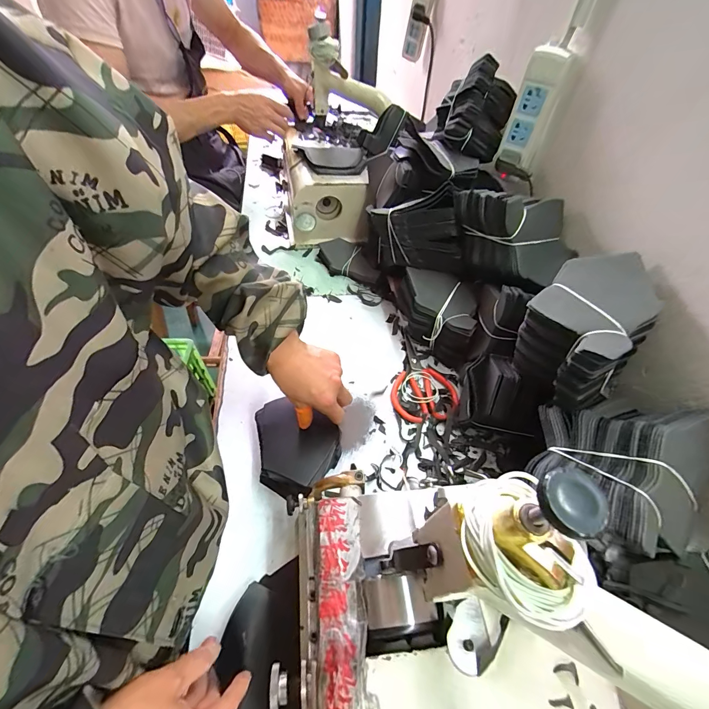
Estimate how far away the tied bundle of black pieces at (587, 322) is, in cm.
40.2
